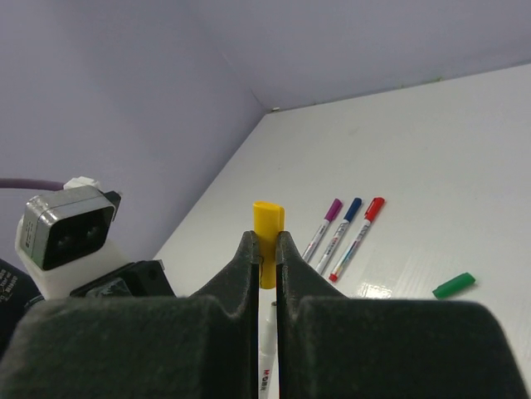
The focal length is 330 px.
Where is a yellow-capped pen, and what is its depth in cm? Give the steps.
Location: (268, 214)
Edges: (268, 203), (268, 288)
Size in the image = 288 - 203 = 85 px
True size ≈ 3.5 cm
Depth = focal length · true size / size in the image = 330 · 3.5 / 85 = 13.6 cm
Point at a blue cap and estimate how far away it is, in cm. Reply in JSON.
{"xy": [357, 203], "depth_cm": 48.7}
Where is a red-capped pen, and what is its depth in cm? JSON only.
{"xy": [378, 201], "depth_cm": 46.2}
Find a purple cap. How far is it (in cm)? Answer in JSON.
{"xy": [334, 209], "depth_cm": 50.7}
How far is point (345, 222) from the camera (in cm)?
47.8
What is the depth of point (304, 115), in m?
0.802
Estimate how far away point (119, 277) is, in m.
0.202
